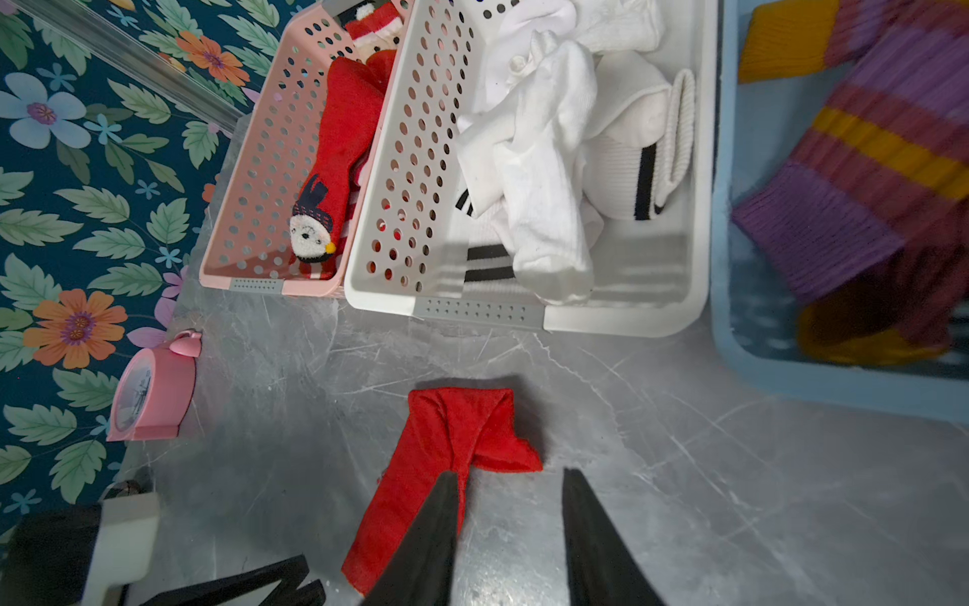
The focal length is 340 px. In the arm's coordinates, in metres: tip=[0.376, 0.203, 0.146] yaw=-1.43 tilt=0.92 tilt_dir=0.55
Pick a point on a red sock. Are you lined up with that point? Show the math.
Red sock: pixel (459, 430)
Where the gripper would land if lowered straight down: (603, 457)
Error right in the picture ≈ -0.094 m
Error up in the picture ≈ 0.012 m
Picture right, in the arm's axes = (cos(yaw), sin(yaw)) = (cos(-1.43), sin(-1.43)) = (0.140, -0.990)
Picture up, in the arm's axes = (-sin(yaw), cos(yaw)) = (0.990, 0.140)
Move = error right × picture right + error up × picture up = -0.094 × (0.140, -0.990) + 0.012 × (0.990, 0.140) = (-0.001, 0.095) m
Target = tip + move = (0.376, 0.203) + (-0.001, 0.095) = (0.375, 0.298) m
Distance to move = √((-0.001)² + 0.095²) = 0.095 m
Lined up (within 0.02 m)? 0.095 ≥ 0.02, so no
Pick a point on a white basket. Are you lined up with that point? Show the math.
White basket: pixel (651, 257)
Where the gripper would land if lowered straight down: (603, 457)
Error right in the picture ≈ 0.042 m
Error up in the picture ≈ 0.113 m
Picture right, in the arm's axes = (cos(yaw), sin(yaw)) = (cos(-1.43), sin(-1.43)) = (0.140, -0.990)
Picture up, in the arm's axes = (-sin(yaw), cos(yaw)) = (0.990, 0.140)
Move = error right × picture right + error up × picture up = 0.042 × (0.140, -0.990) + 0.113 × (0.990, 0.140) = (0.118, -0.026) m
Target = tip + move = (0.376, 0.203) + (0.118, -0.026) = (0.494, 0.177) m
Distance to move = √(0.118² + (-0.026)²) = 0.121 m
Lined up (within 0.02 m)? 0.121 ≥ 0.02, so no
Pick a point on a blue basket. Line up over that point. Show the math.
Blue basket: pixel (768, 112)
Where the gripper would land if lowered straight down: (603, 457)
Error right in the picture ≈ 0.120 m
Error up in the picture ≈ 0.188 m
Picture right, in the arm's axes = (cos(yaw), sin(yaw)) = (cos(-1.43), sin(-1.43)) = (0.140, -0.990)
Picture up, in the arm's axes = (-sin(yaw), cos(yaw)) = (0.990, 0.140)
Move = error right × picture right + error up × picture up = 0.120 × (0.140, -0.990) + 0.188 × (0.990, 0.140) = (0.203, -0.092) m
Target = tip + move = (0.376, 0.203) + (0.203, -0.092) = (0.579, 0.111) m
Distance to move = √(0.203² + (-0.092)²) = 0.223 m
Lined up before the move (within 0.02 m)? 0.223 ≥ 0.02, so no
